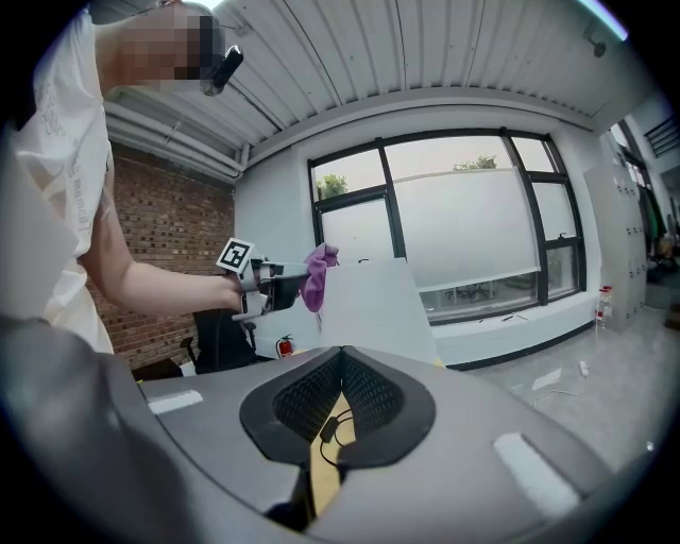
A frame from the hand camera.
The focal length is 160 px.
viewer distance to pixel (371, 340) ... 0.20 m
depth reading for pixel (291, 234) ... 1.71 m
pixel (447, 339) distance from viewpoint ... 1.21 m
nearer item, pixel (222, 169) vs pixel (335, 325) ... Pixel (335, 325)
